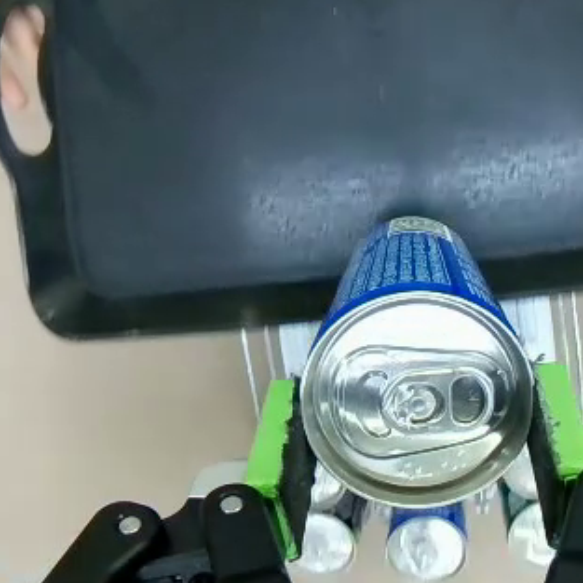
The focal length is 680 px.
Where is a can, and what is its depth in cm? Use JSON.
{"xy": [418, 373], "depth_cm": 13.2}
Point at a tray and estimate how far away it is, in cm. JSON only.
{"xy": [343, 0], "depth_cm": 33.2}
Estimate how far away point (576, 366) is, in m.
0.51
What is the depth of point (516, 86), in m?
0.33
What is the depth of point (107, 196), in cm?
35.4
